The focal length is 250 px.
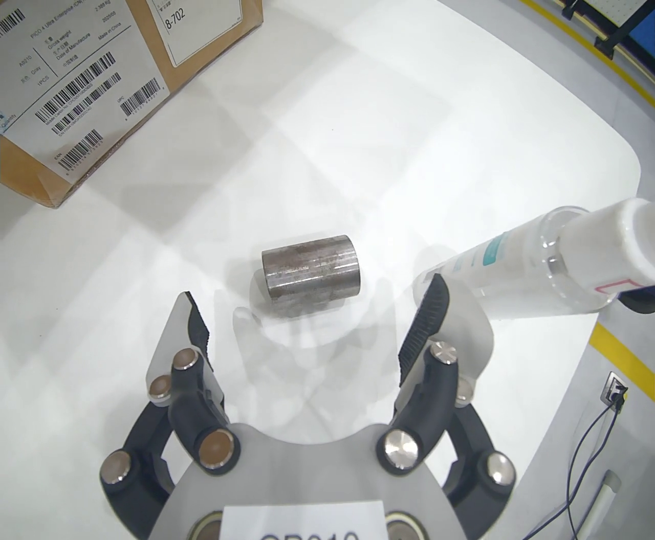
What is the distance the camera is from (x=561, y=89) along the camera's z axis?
209 millimetres

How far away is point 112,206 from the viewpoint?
6.45 inches

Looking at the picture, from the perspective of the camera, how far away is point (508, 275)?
9.1 centimetres

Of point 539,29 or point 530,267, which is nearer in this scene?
point 530,267

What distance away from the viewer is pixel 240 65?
0.622 feet

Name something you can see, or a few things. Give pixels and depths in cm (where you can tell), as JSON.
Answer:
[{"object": "clear cap", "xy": [565, 236]}, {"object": "short dull grey metal cylinder", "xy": [312, 279], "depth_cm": 11.0}]

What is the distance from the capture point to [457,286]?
91 millimetres

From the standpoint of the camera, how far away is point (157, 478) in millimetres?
63

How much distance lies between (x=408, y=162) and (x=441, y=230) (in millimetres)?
57

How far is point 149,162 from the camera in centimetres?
17.1

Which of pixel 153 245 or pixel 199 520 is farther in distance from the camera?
pixel 153 245

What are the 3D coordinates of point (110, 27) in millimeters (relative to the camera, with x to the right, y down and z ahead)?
(-118, -135, 119)

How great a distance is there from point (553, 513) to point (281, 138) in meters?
1.21

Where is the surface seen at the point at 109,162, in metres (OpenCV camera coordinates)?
(-0.155, -0.077, 0.169)

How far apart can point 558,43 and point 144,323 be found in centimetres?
209.1

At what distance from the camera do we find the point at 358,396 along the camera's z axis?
0.498ft

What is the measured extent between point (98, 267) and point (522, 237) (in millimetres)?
234

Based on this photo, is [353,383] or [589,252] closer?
[589,252]
